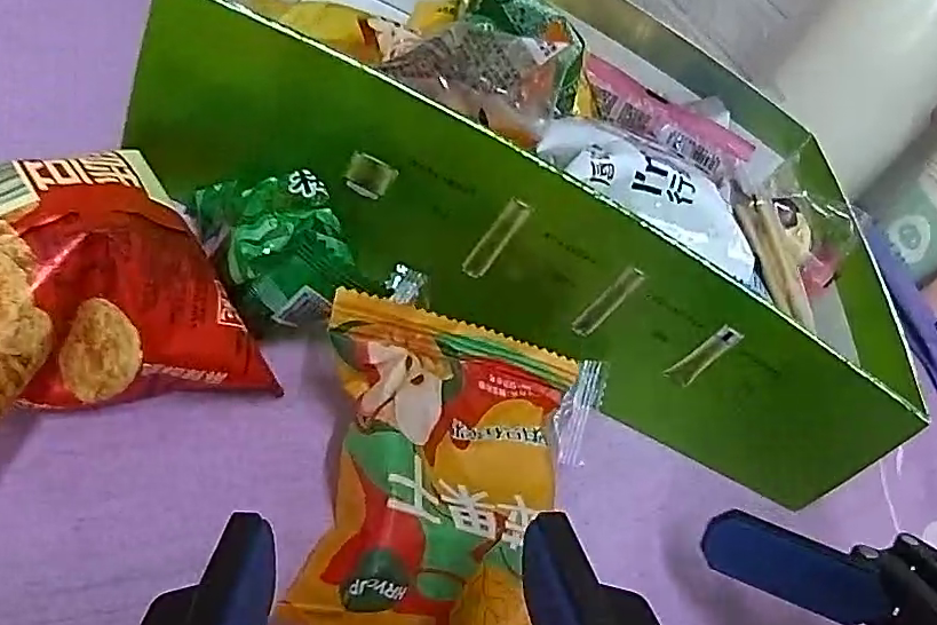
**Should a rope on the green packet seen at <277, 244> be pulled rightwards to centre it in the frame?
A. no B. yes**
B. yes

**Dragging a cursor across the photo from the right edge to the left edge, which would it pass first, the green packet seen at <277, 244> or the cream thermos?
A. the cream thermos B. the green packet**
A. the cream thermos

**If the image is read out row by row starting from the top, is the cream thermos reached before the green packet seen at <277, 244>?
A. no B. yes**
B. yes

**If the photo is trimmed a little at a time from the top, which of the cream thermos or the green packet seen at <277, 244> gets cut off first?
A. the cream thermos B. the green packet**
A. the cream thermos

**Suppose a robot drags the red snack bag seen at <30, 289> a little to the left. Relative to the image, is that toward the centre or away from the centre?
A. toward the centre B. away from the centre**
B. away from the centre

